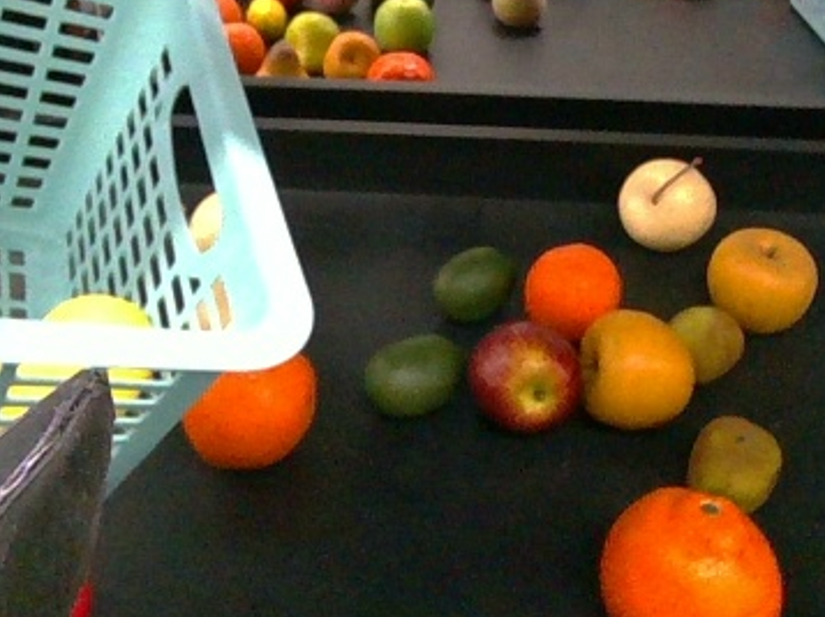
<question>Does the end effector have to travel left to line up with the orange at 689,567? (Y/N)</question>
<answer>N</answer>
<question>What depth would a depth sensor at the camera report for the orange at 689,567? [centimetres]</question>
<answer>Approx. 47.2 cm</answer>
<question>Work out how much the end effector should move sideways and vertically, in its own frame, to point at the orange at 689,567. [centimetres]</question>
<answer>13.8 cm right, 32.9 cm down</answer>
